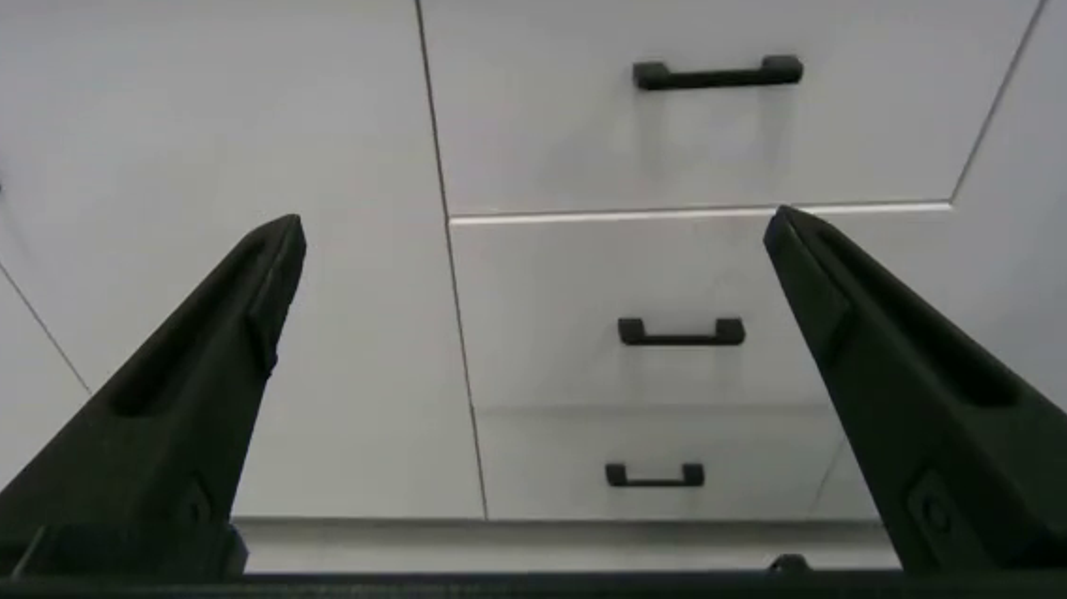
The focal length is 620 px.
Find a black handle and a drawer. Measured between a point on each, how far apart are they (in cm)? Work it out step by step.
Black handle: pixel (780, 72), depth ≈ 37.3 cm
Drawer: pixel (562, 0), depth ≈ 36.8 cm
Difference in the image plane ≈ 14.0 cm
Depth difference = 37.3 − 36.8 = 0.5 cm
Distance = √(difference in the image plane² + depth difference²) = √(14.0² + 0.5²) = 14.0 cm
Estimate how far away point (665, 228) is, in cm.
45.6
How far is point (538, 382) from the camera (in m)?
0.55
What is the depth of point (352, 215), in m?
0.46
